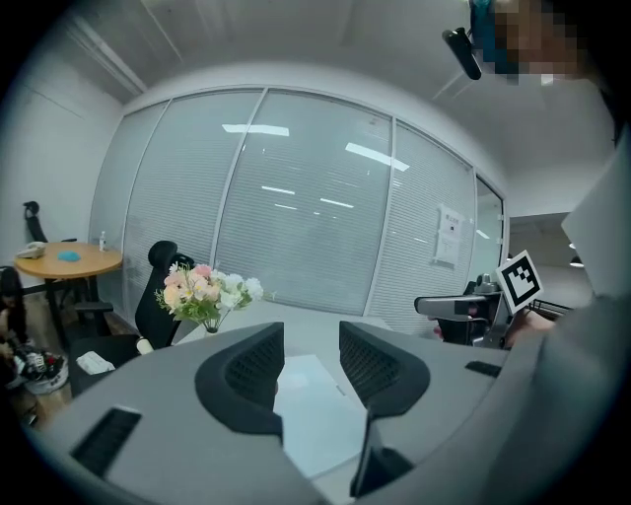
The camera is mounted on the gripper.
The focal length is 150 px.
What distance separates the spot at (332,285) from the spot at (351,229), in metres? 0.41 metres
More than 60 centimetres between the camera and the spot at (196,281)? no
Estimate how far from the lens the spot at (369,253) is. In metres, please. 1.02 metres
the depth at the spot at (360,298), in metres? 1.03 metres
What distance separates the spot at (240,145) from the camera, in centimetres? 88 centimetres
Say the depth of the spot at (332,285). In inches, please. 40 inches
